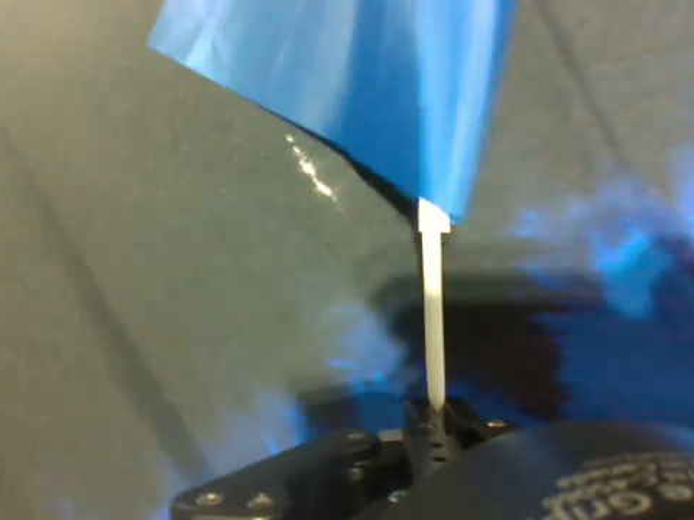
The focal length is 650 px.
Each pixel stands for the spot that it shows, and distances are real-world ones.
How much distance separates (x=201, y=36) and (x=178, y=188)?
0.066 meters

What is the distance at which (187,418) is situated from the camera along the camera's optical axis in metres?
0.295

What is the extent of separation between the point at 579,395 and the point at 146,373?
19.3 centimetres

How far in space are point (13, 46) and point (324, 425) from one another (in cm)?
21.5

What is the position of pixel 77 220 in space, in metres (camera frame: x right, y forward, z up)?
(-0.120, 0.288, 0.018)

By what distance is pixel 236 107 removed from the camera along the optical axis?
28.3cm

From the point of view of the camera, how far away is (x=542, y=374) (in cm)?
29.1

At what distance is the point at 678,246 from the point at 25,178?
28.6 centimetres

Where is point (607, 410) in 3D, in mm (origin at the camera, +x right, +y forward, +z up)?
(115, 292, -66)

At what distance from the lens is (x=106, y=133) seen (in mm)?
285

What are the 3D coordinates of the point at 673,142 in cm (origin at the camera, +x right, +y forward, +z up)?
(13.7, 28.2, 5.0)

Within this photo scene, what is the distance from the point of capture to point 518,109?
0.923 feet

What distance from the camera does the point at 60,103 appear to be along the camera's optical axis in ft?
0.932

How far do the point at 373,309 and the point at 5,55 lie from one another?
196 millimetres

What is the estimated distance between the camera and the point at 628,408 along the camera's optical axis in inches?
11.49

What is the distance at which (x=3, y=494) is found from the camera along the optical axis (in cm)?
30.0

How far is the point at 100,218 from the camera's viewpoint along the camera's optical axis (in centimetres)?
28.8

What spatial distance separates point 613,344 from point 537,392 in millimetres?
39
